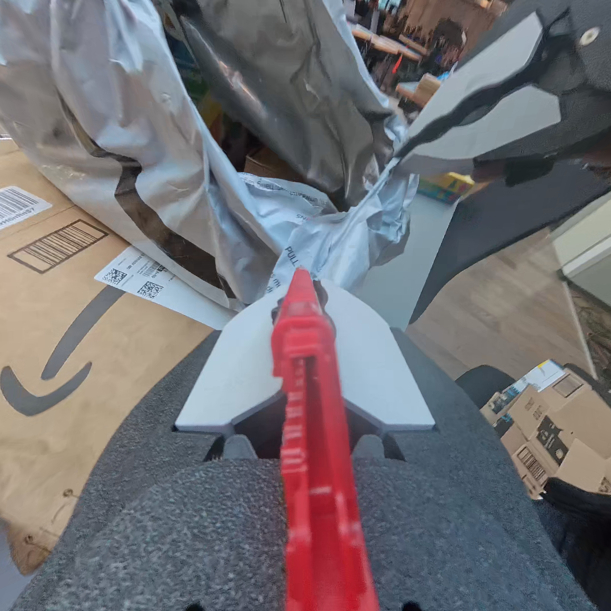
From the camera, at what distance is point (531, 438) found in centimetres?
63.7

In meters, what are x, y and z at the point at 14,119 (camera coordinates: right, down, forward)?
(-0.253, -0.161, 0.222)

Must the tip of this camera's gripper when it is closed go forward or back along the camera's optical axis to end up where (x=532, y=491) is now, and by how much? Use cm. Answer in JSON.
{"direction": "forward", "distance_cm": 44.0}

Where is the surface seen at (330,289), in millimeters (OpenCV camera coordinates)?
(12, -7, 118)

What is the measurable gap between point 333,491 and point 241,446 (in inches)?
0.88

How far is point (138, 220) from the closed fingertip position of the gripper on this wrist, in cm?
19.3

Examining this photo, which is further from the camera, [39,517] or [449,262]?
[449,262]

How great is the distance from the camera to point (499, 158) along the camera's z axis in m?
0.15

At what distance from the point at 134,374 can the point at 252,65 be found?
0.28 meters

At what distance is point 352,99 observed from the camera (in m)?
0.19

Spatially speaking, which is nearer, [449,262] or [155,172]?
[155,172]

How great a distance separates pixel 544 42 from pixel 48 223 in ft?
1.43

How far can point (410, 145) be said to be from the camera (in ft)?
0.62

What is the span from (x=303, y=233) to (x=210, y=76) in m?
0.18

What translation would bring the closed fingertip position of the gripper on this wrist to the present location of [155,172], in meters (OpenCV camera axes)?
(-0.110, -0.089, 0.045)

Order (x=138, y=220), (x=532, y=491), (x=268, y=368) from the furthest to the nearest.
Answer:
1. (x=532, y=491)
2. (x=138, y=220)
3. (x=268, y=368)

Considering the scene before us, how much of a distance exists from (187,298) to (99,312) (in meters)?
0.08

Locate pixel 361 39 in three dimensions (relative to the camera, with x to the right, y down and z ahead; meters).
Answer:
(0.726, -3.460, 3.332)

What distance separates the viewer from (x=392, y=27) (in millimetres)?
4629

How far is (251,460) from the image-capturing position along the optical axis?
0.173 feet

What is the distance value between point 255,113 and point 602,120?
0.23 metres

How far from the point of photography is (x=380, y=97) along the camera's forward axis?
0.18 metres

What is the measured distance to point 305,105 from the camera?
0.21 m

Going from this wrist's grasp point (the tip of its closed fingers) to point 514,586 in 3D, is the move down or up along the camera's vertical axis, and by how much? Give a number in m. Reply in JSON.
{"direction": "down", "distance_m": 0.051}

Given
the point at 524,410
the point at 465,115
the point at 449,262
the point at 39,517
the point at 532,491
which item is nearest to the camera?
the point at 39,517

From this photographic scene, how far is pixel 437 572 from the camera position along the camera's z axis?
0.04 metres

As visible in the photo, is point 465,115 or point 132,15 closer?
point 132,15
